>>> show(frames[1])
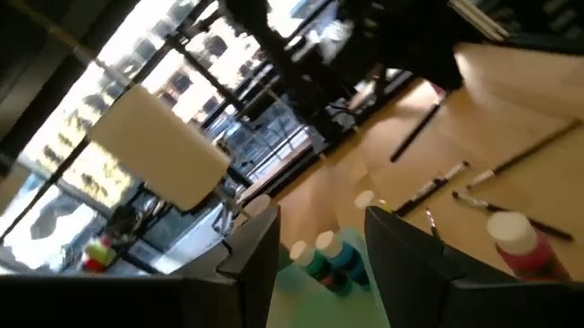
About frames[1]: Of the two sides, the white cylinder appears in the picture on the right.
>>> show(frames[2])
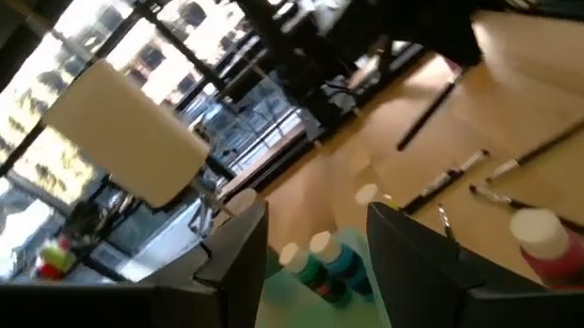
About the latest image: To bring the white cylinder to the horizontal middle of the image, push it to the left.
